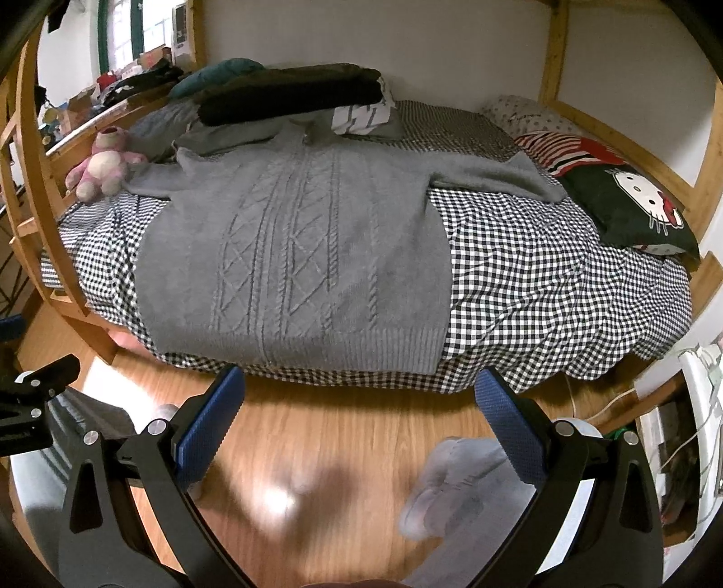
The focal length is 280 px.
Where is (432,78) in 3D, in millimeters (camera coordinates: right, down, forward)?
(369, -1118, 1070)

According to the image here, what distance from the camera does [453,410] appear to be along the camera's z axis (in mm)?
625

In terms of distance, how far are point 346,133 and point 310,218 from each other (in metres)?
0.435

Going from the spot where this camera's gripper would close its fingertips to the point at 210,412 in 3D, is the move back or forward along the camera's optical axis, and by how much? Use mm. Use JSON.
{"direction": "back", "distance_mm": 48}

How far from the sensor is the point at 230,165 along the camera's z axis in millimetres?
503

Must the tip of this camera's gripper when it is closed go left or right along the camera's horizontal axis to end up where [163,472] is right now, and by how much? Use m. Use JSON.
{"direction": "left", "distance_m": 0.054}

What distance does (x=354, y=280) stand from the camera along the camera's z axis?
1.147 feet

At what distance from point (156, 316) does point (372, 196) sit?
1.282 feet

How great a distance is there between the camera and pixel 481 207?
1.363 ft

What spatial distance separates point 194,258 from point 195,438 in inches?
14.16

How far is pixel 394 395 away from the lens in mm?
656

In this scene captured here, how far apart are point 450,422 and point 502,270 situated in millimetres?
426

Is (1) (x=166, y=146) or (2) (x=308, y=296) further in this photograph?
(1) (x=166, y=146)

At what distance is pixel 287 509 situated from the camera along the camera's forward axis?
464 mm

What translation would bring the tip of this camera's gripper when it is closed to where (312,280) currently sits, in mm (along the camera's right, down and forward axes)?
(-63, -58, 224)

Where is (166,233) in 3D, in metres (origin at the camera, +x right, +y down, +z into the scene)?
(-0.315, -0.103, 0.364)

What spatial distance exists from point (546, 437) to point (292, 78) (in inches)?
36.01

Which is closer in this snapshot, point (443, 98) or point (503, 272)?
point (503, 272)

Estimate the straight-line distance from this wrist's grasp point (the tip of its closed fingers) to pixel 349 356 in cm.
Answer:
22.5

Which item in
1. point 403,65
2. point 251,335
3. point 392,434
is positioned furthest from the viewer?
point 403,65

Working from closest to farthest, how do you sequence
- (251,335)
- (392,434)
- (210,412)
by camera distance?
(210,412)
(251,335)
(392,434)

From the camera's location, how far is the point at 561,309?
339 mm

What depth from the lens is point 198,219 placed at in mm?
382

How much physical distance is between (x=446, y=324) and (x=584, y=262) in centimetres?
27.7

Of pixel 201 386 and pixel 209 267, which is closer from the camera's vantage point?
pixel 209 267

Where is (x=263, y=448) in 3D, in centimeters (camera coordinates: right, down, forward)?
(-22.8, 35.7, 55.5)

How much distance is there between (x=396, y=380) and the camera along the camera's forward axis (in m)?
0.446
